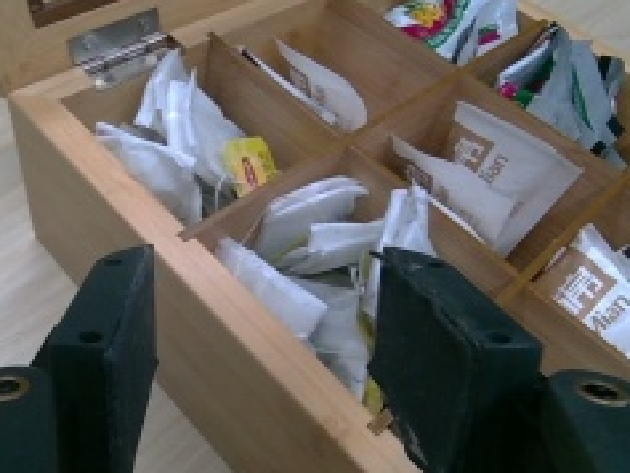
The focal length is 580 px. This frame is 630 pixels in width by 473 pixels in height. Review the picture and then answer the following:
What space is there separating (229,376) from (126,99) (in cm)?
10.7

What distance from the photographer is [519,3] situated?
28.8 centimetres

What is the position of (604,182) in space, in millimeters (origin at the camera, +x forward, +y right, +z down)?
(221, 99, -18)

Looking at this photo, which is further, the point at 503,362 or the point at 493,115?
the point at 493,115

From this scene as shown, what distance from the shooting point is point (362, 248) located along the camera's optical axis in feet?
0.584

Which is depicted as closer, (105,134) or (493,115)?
(105,134)

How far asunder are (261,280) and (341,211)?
0.156ft

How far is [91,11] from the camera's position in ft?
0.629

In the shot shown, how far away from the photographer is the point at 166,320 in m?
0.171

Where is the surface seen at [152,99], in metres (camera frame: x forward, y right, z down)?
(0.192, -0.055, -0.047)

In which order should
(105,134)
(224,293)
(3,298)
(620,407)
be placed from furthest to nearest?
1. (3,298)
2. (105,134)
3. (224,293)
4. (620,407)

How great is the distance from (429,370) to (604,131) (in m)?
0.171

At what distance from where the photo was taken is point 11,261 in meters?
0.220

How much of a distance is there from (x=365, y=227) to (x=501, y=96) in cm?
9.2

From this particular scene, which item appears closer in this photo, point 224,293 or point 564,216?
point 224,293

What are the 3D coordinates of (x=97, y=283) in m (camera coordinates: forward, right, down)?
(0.086, -0.034, 0.007)

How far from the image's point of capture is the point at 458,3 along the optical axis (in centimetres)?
29.3

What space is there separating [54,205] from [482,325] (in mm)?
163

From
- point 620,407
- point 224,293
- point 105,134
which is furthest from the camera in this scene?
point 105,134

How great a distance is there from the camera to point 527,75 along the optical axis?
0.259 m

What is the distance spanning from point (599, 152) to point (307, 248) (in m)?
0.115

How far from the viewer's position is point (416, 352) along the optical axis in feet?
0.304

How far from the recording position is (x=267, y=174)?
0.208 m
